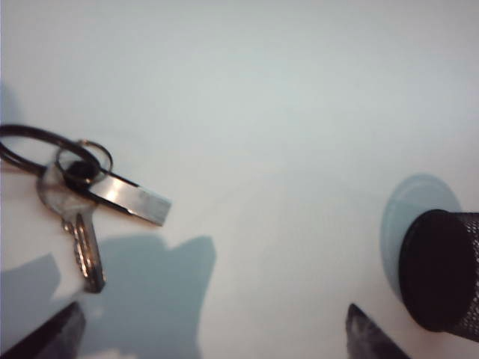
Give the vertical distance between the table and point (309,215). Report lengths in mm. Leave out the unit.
0

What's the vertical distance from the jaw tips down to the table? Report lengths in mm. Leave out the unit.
64

